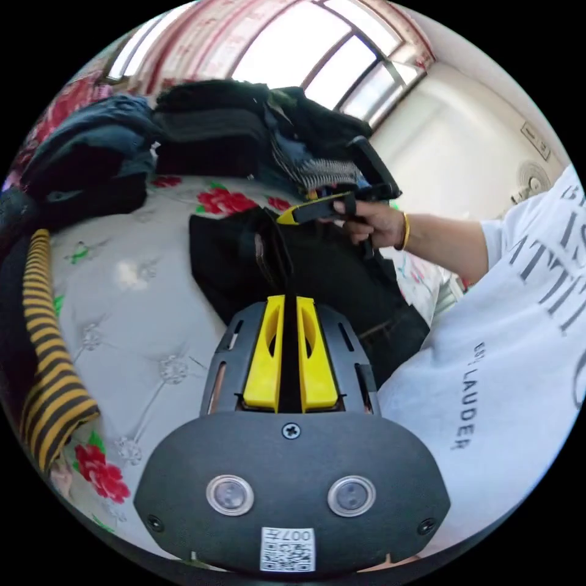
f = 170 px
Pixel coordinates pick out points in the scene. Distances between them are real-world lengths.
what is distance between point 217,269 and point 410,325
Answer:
I get 56.1 cm.
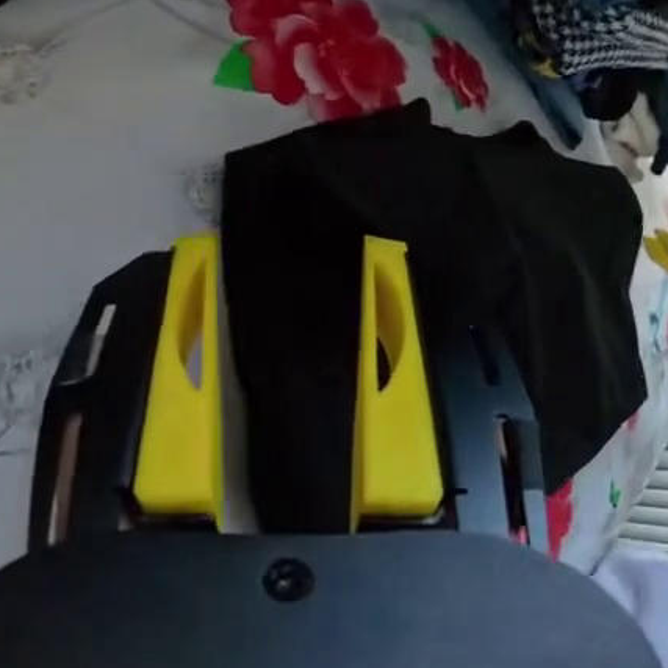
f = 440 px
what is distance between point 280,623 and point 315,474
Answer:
I get 19.8 cm.
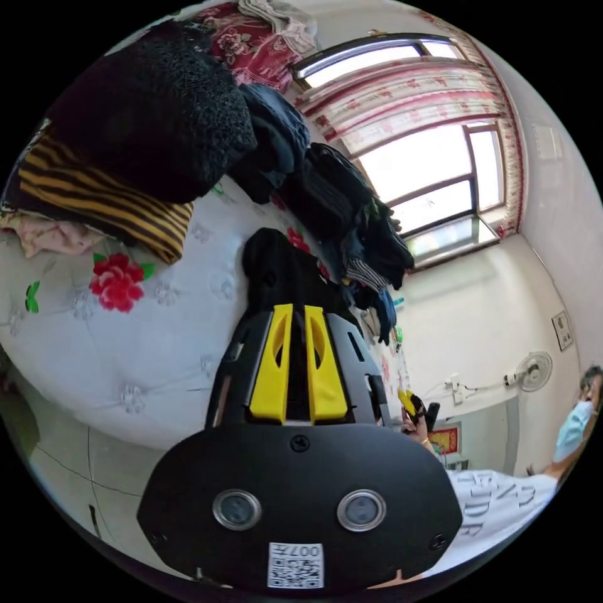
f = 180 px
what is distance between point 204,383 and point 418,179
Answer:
I get 295.4 cm.
